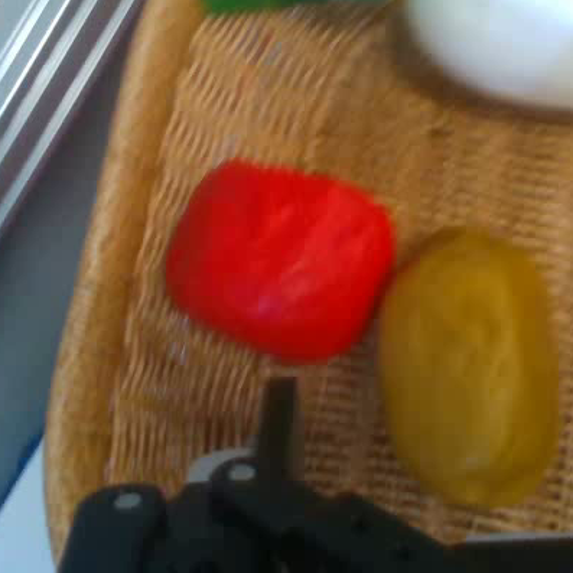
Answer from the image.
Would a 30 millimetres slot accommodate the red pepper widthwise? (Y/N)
N.
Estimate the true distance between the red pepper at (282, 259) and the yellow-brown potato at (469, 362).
Around 66 millimetres.
